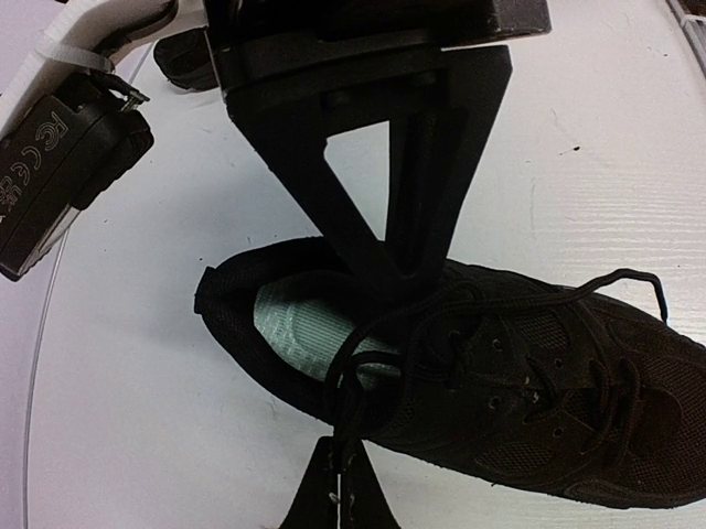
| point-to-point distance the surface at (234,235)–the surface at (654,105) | 0.35 m |
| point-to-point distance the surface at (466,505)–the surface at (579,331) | 0.12 m |
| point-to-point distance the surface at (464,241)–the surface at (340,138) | 0.13 m |
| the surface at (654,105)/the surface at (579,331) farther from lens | The surface at (654,105) |
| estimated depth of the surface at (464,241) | 0.23 m |
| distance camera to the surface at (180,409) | 0.26 m |
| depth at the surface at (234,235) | 0.29 m |
